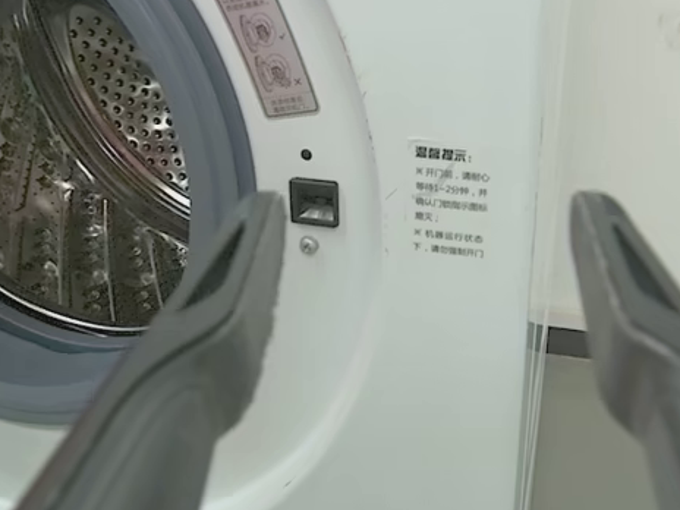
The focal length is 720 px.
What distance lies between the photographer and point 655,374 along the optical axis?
0.262ft

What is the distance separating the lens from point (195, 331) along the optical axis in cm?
8.6

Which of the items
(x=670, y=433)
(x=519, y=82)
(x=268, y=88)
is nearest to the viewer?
(x=670, y=433)

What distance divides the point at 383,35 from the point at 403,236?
8.4 cm

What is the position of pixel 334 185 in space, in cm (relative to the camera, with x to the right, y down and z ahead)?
(-0.2, -3.1, 32.0)

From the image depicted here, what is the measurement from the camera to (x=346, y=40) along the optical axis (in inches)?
10.55

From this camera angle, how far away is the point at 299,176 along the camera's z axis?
32.6 centimetres

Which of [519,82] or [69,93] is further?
[69,93]

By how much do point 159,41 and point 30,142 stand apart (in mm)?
500

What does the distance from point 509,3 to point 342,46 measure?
6.6 cm

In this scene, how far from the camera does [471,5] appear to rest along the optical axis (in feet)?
0.81

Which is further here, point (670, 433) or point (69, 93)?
point (69, 93)

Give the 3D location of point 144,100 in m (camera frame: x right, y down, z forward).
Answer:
(-0.196, -0.157, 0.733)

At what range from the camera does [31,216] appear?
73.7 cm

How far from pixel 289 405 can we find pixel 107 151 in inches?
18.39

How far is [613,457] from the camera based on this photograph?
82.7cm

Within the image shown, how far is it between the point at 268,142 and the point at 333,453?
0.16 m

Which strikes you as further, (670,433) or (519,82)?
(519,82)

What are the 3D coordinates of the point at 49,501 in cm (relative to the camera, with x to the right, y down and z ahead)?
(-2.5, 2.1, 6.8)

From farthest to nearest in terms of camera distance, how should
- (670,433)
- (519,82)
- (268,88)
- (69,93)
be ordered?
(69,93)
(268,88)
(519,82)
(670,433)

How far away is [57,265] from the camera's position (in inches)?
28.56

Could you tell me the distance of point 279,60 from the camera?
0.30 metres

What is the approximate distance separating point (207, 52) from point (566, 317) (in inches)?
28.78
